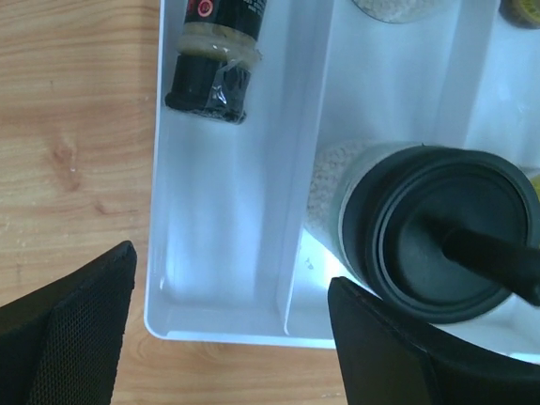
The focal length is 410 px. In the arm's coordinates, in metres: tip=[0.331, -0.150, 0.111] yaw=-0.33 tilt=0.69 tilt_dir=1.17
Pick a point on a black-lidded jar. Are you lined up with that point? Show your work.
Black-lidded jar: pixel (219, 56)
Where the gripper would land if lowered vertically: (224, 230)
Gap right in the image: about -0.005 m
Gap up in the image: about 0.089 m
Image right, in the arm's axes = (cos(yaw), sin(yaw)) = (cos(-0.33), sin(-0.33)) = (0.946, -0.324)
Image up, in the arm's axes = (-sin(yaw), cos(yaw)) = (0.324, 0.946)
Move = gap right * image right + gap up * image up = -0.005 * (0.946, -0.324) + 0.089 * (0.324, 0.946) = (0.024, 0.086) m
Target = tip + move = (0.331, -0.150) + (0.024, 0.086) = (0.355, -0.064) m
Distance to move = sqrt(0.024^2 + 0.086^2) = 0.089 m
Lined up (within 0.02 m)? 0.089 >= 0.02, so no
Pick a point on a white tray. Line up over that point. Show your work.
White tray: pixel (459, 80)
Where the gripper would land if lowered vertically: (224, 230)
Gap right in the image: about 0.128 m
Gap up in the image: about 0.089 m
Image right, in the arm's axes = (cos(yaw), sin(yaw)) = (cos(-0.33), sin(-0.33)) = (0.946, -0.324)
Image up, in the arm's axes = (-sin(yaw), cos(yaw)) = (0.324, 0.946)
Move = gap right * image right + gap up * image up = 0.128 * (0.946, -0.324) + 0.089 * (0.324, 0.946) = (0.150, 0.043) m
Target = tip + move = (0.331, -0.150) + (0.150, 0.043) = (0.481, -0.107) m
Distance to move = sqrt(0.150^2 + 0.043^2) = 0.156 m
Lined up to begin with (within 0.02 m)? 0.156 >= 0.02, so no
